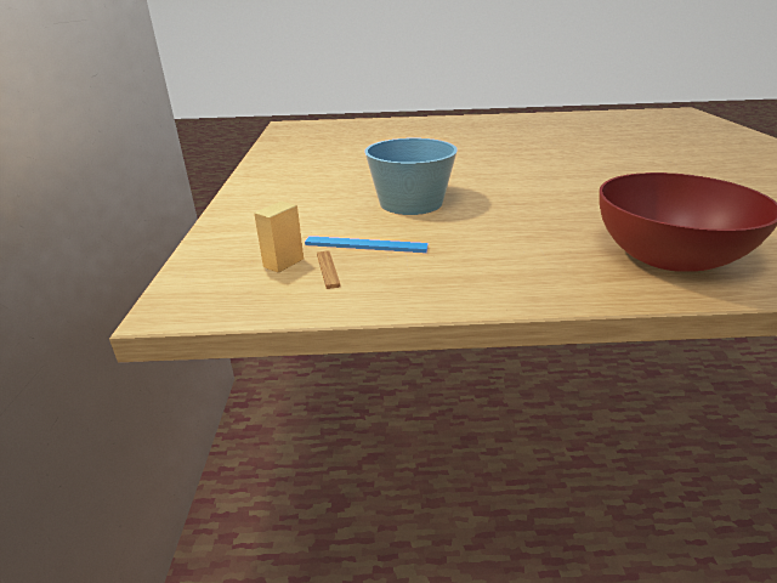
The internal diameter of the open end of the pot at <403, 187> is 11.4 centimeters.
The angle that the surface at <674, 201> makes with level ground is 63 deg.
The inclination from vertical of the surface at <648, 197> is 24 deg.
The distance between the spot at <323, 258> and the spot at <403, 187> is 15.5 centimeters.
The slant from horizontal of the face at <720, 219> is 58 deg.
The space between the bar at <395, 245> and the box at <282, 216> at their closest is 2.7 centimeters.
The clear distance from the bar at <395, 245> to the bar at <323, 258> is 1.8 centimeters.
